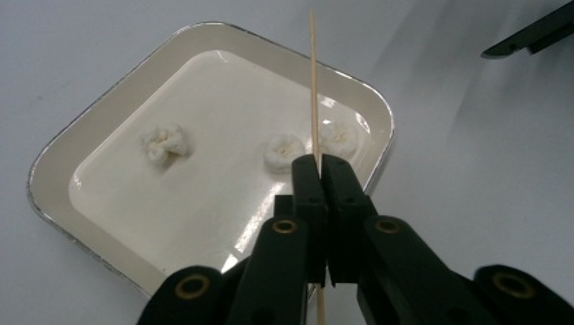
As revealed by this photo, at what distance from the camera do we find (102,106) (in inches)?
6.42

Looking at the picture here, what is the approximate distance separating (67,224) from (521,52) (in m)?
0.303

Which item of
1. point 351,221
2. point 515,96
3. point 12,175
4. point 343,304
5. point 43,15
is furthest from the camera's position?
point 43,15

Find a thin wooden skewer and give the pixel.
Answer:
(313,81)

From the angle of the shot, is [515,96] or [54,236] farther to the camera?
[515,96]

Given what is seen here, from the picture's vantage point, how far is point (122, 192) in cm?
15.6

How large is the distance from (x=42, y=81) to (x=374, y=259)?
0.233 meters

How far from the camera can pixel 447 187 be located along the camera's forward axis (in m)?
0.162

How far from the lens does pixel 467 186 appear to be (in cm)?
16.3

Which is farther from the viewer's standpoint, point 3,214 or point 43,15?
point 43,15

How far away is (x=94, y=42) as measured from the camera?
0.210 metres

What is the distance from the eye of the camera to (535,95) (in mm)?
193

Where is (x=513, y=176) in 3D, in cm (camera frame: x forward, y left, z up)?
(16.6, -12.9, -0.8)

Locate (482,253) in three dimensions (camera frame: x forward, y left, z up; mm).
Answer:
(146, -98, -46)

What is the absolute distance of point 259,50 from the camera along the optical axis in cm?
19.2

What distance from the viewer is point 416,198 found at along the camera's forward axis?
6.27 inches

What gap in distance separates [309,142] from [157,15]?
6.31 inches

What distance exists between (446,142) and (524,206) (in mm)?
52
